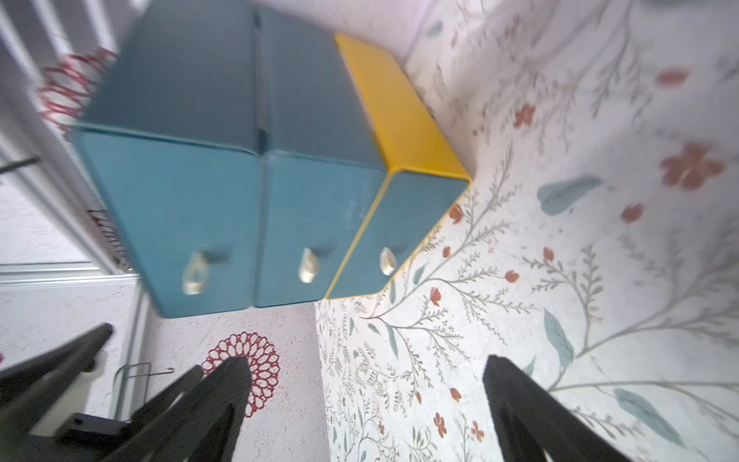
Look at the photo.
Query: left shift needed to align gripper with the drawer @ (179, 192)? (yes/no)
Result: yes
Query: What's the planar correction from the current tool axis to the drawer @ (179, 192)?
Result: left 9.1 centimetres; up 4.6 centimetres
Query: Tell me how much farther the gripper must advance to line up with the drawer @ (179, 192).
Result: 5.4 centimetres
